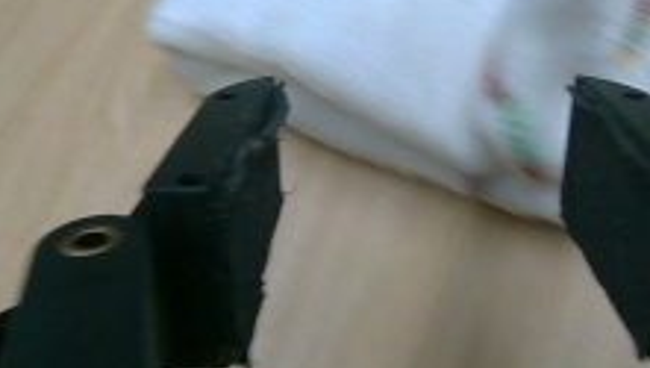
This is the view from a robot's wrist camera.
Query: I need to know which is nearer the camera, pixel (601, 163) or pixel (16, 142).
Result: Pixel (601, 163).
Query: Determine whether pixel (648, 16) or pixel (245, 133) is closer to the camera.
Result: Pixel (245, 133).
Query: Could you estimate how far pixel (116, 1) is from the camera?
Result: Roughly 20.4 cm.
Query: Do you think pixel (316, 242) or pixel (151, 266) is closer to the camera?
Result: Pixel (151, 266).
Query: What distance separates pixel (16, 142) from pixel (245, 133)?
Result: Roughly 12.5 cm.
